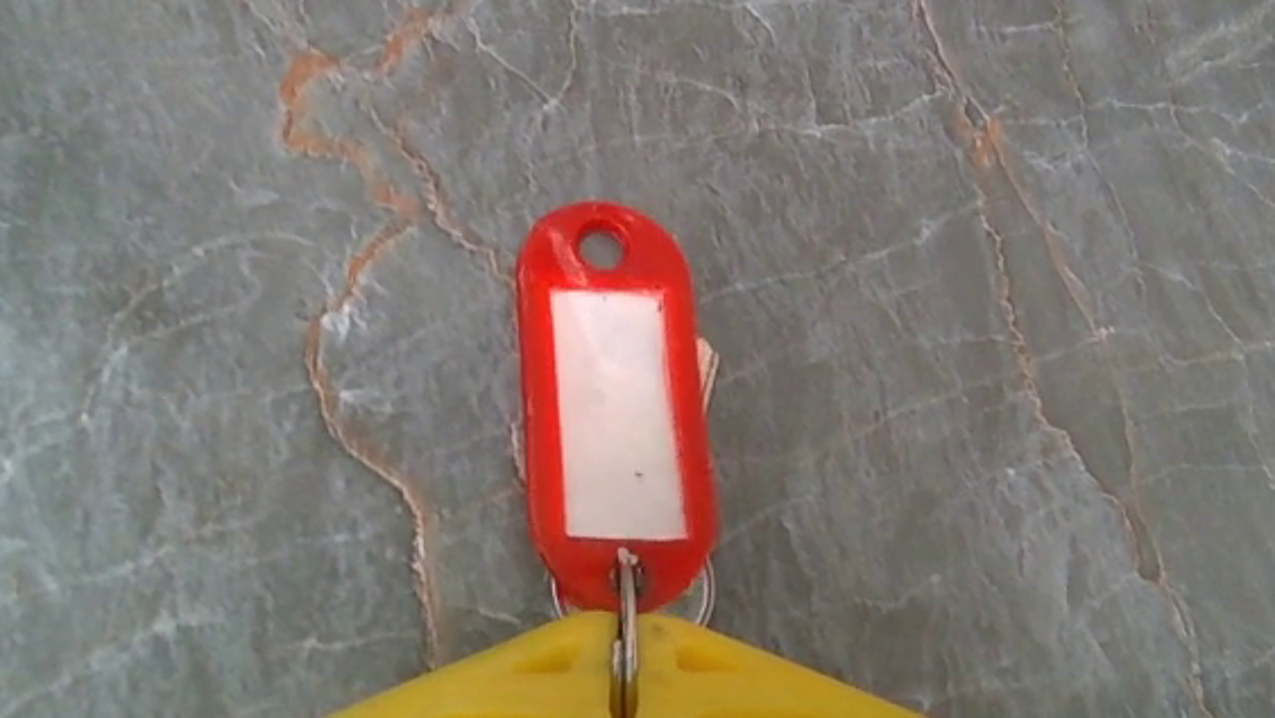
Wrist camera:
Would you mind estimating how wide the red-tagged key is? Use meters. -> 0.020 m
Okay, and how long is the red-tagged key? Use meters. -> 0.041 m
